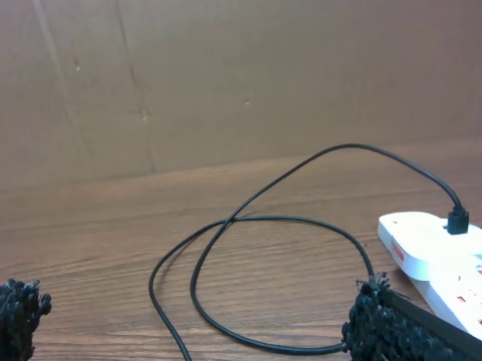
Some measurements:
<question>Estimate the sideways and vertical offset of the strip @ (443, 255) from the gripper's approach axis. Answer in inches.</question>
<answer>Move 7.9 in right and 3.8 in down.</answer>
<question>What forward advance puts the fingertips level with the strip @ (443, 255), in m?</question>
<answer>Roughly 0.146 m.</answer>
